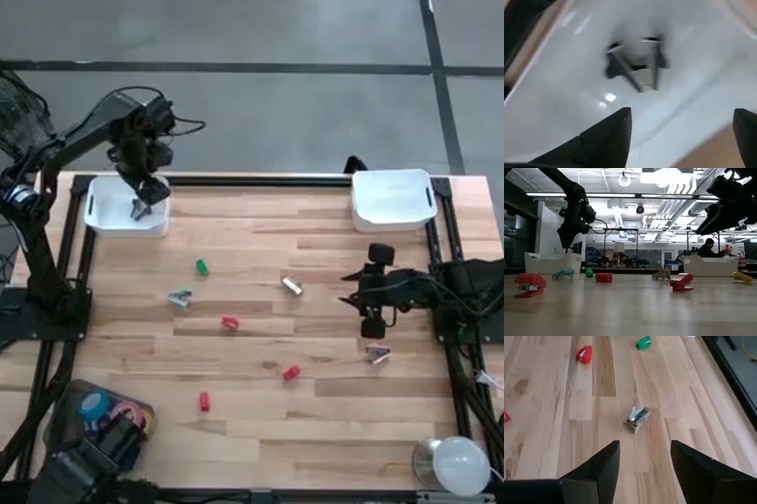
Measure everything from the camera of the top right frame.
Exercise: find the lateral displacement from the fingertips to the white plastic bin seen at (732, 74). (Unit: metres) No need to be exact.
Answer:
0.05 metres to the right or so.
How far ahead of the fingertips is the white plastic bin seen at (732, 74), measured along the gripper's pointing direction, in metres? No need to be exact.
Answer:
It's 0.11 metres.
